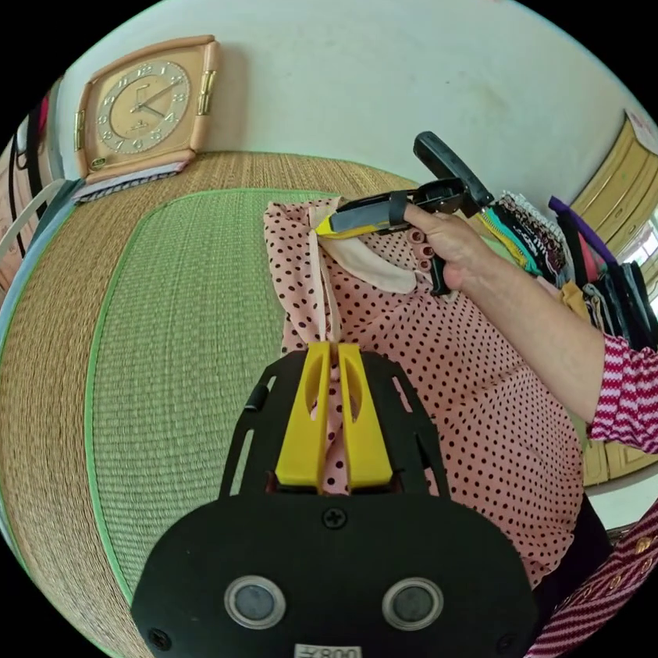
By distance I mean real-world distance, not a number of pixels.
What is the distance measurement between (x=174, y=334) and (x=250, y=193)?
1.020ft

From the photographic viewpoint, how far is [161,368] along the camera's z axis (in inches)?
6.80

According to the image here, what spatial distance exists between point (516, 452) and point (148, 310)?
0.489 meters

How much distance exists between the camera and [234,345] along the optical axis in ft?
0.674

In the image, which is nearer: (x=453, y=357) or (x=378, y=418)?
(x=378, y=418)

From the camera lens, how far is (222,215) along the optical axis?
310 mm

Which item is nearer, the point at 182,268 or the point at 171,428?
the point at 171,428

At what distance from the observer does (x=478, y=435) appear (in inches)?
8.05

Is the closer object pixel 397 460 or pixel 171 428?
pixel 397 460

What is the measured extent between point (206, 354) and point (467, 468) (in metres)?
0.303

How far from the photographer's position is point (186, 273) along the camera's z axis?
23.6 cm

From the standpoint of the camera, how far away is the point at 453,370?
241 mm

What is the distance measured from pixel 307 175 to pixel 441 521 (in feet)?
2.013

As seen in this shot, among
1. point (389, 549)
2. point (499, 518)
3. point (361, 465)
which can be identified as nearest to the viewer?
point (389, 549)

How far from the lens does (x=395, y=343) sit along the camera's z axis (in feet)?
0.783

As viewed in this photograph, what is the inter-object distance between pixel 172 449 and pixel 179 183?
49.1 cm

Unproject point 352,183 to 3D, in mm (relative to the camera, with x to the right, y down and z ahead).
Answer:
(57, -380, 509)

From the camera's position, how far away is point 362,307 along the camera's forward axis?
253 millimetres

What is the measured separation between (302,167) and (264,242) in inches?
14.23

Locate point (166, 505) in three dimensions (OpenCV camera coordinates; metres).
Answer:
(-0.136, 0.138, 0.112)

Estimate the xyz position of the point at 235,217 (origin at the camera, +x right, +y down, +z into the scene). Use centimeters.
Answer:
(-14.9, -18.1, 31.4)

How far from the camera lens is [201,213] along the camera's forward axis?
30.3 cm

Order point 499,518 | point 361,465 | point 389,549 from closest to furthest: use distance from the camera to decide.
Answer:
point 389,549, point 361,465, point 499,518
